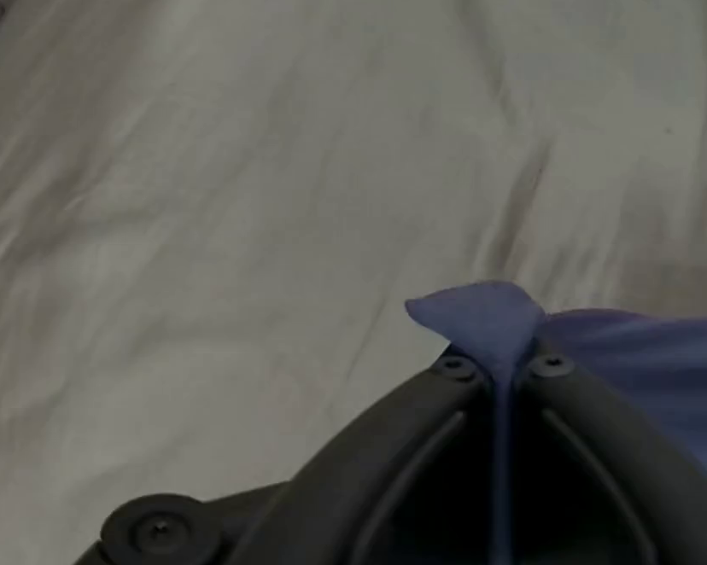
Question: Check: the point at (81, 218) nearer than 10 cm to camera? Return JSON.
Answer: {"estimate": false}

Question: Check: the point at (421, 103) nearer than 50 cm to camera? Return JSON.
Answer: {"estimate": true}

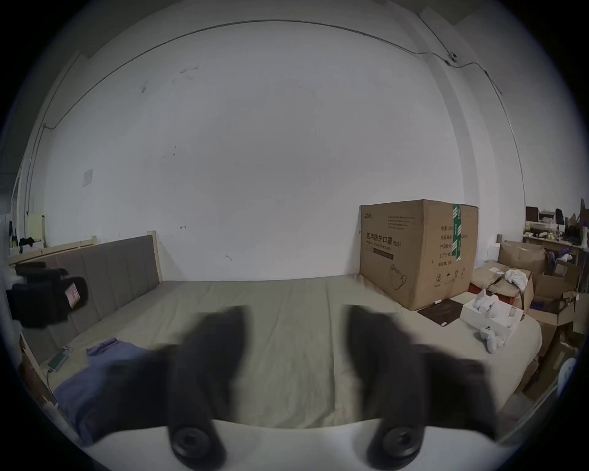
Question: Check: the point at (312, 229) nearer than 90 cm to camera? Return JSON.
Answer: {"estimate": false}

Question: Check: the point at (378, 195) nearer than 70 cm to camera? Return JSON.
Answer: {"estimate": false}

